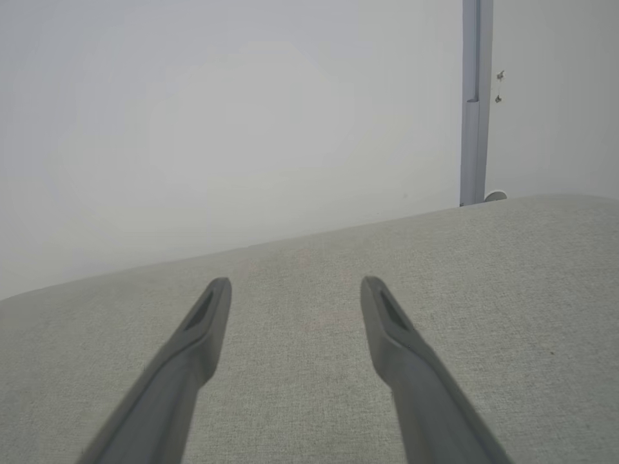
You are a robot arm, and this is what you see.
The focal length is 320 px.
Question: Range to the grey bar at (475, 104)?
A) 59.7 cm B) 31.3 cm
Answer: A

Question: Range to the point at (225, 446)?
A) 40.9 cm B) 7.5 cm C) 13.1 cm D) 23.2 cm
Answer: D

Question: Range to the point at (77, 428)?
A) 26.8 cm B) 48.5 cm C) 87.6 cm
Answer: A

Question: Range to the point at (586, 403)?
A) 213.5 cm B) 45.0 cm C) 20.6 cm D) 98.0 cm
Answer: C

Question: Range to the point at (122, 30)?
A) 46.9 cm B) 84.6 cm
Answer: A

